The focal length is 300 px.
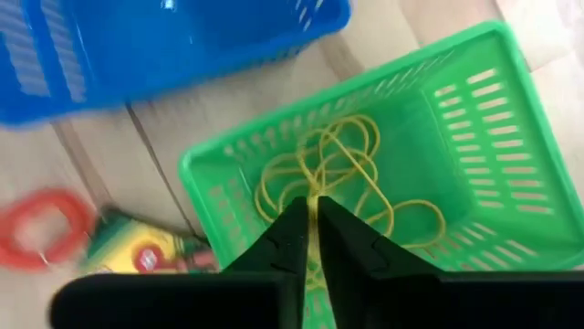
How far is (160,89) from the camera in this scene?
126 mm

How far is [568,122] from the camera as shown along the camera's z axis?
186mm

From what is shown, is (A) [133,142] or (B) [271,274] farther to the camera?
(A) [133,142]

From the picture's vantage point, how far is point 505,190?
153mm

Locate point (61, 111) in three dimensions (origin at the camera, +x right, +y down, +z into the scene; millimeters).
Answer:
(-93, -21, 120)

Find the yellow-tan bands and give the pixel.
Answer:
(314, 197)

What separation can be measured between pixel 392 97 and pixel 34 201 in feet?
0.72

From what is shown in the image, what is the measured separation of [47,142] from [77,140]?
1.7 cm

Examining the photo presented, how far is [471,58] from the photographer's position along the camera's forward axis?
0.14 metres

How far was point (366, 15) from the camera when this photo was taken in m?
0.18

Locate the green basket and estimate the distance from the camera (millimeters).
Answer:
(474, 164), 168 millimeters

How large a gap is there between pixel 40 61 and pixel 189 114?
2.88 inches

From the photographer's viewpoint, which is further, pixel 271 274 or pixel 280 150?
pixel 280 150

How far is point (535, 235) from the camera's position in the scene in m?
0.14

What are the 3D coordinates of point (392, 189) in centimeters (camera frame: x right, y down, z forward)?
(6.2, 1.5, 18.1)

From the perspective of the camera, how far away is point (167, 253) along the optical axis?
17.0 centimetres

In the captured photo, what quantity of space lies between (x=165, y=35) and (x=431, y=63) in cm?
14.5

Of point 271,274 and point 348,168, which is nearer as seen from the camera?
point 271,274

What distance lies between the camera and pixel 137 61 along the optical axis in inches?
6.79
